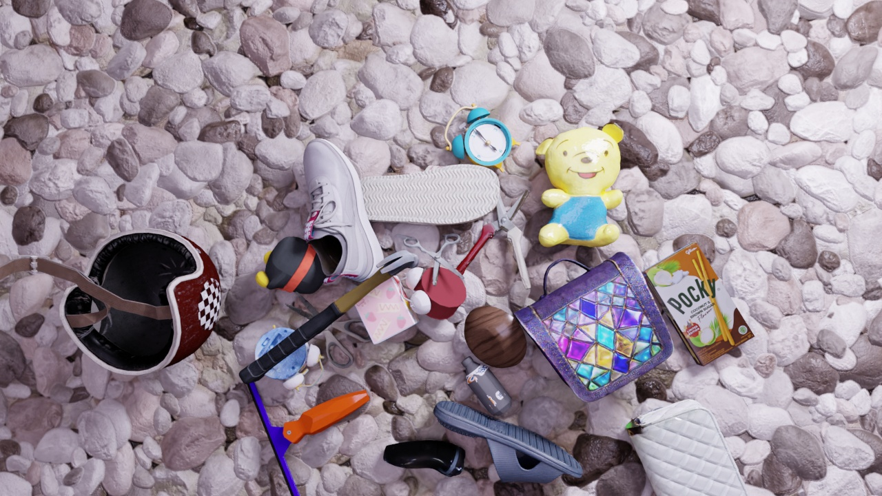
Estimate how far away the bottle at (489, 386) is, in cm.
108.9
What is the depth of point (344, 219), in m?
1.022
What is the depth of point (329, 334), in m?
1.095
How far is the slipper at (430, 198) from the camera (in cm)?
111.5
